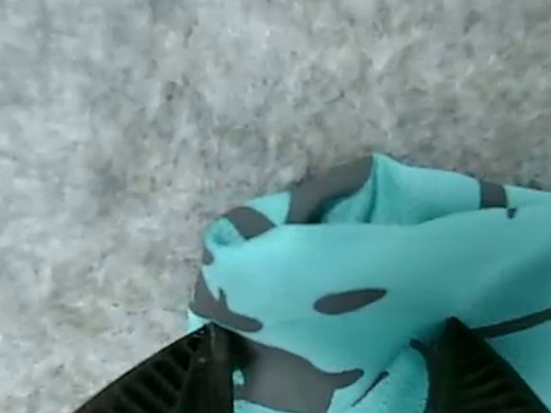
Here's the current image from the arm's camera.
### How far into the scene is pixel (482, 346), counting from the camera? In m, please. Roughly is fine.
0.12 m

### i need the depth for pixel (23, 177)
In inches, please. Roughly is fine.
5 in

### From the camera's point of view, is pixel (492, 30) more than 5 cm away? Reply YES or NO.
YES

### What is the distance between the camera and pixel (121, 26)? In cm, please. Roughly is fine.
11 cm

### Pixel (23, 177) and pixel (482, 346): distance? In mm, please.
86 mm

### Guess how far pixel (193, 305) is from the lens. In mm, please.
120 mm

